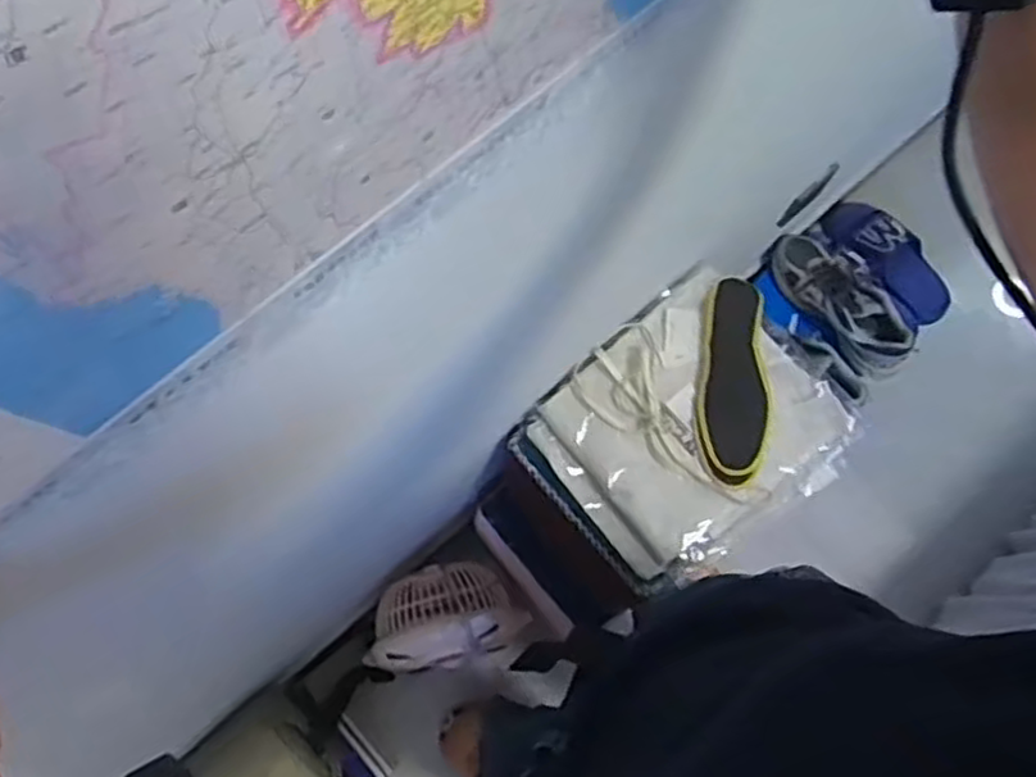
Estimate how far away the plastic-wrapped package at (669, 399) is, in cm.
98.7
